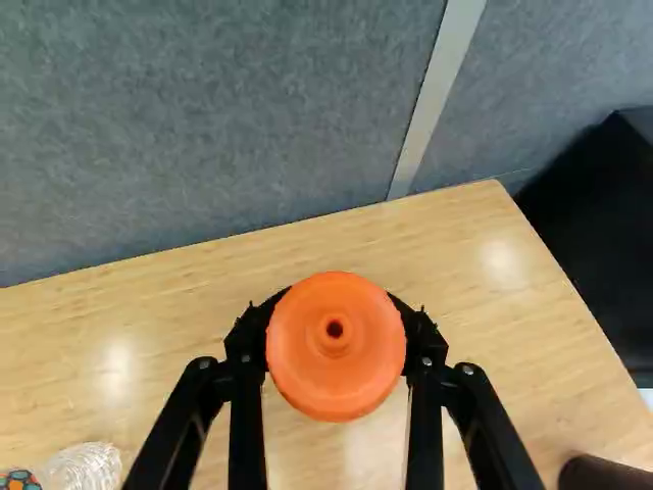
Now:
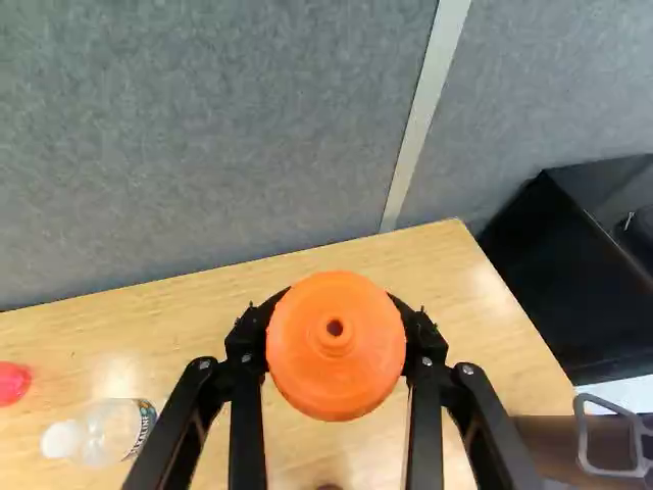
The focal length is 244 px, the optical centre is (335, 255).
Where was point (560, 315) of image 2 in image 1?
[614, 303]
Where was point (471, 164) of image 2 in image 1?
[526, 95]
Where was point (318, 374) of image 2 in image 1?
moved
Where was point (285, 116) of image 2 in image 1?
out of view
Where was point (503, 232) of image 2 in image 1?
[544, 197]
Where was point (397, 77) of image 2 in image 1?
out of view
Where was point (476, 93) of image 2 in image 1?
out of view
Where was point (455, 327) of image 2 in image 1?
[497, 330]
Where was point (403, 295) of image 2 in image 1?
[423, 286]
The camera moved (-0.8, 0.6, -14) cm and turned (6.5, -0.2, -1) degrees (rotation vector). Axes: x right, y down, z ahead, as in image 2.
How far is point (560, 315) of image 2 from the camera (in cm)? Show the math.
Same point in image 1: (614, 303)
Lens distortion: too large to triangulate
Depth by eye ≈ 56.6 cm
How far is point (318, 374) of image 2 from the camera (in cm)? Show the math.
Same point in image 1: it moved, so can't triangulate
Depth by eye ≈ 10.8 cm
